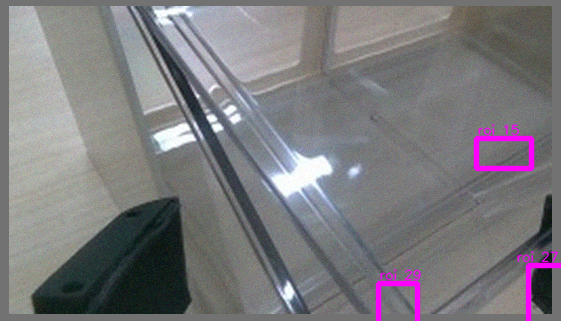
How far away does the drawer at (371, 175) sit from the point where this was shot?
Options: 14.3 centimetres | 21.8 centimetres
21.8 centimetres
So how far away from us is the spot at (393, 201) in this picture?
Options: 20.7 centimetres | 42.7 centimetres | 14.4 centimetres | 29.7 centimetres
20.7 centimetres
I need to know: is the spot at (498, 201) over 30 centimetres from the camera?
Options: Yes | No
No
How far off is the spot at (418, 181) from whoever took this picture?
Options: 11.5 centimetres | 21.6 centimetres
21.6 centimetres
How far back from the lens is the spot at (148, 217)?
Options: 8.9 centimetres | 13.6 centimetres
8.9 centimetres
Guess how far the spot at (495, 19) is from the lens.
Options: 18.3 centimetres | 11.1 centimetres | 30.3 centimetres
30.3 centimetres
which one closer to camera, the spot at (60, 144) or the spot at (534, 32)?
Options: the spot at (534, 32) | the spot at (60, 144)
the spot at (60, 144)
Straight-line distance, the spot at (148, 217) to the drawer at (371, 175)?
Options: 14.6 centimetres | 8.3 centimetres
14.6 centimetres
